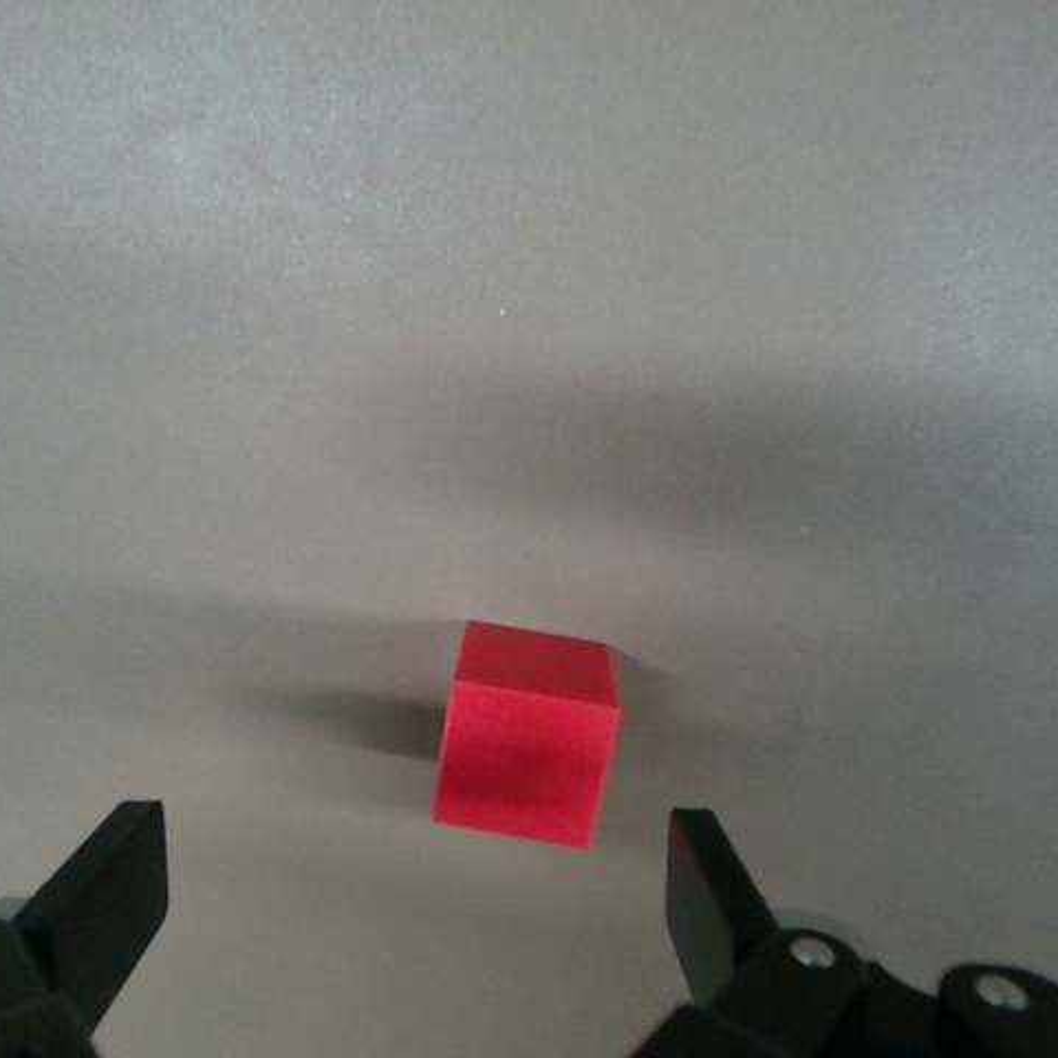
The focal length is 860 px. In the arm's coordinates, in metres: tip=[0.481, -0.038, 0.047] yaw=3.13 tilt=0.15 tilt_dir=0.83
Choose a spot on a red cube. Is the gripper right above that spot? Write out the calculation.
Red cube: pixel (532, 717)
Where the gripper would land: (447, 758)
Error right in the picture ≈ 0.022 m
Error up in the picture ≈ 0.027 m
Picture right, in the arm's axes = (cos(yaw), sin(yaw)) = (cos(3.13), sin(3.13)) = (-1.000, 0.012)
Picture up, in the arm's axes = (-sin(yaw), cos(yaw)) = (-0.012, -1.000)
Move = error right × picture right + error up × picture up = 0.022 × (-1.000, 0.012) + 0.027 × (-0.012, -1.000) = (-0.022, -0.027) m
Target = tip + move = (0.481, -0.038) + (-0.022, -0.027) = (0.459, -0.065) m
Distance to move = √((-0.022)² + (-0.027)²) = 0.035 m
Lined up (within 0.02 m)? 0.035 ≥ 0.02, so no
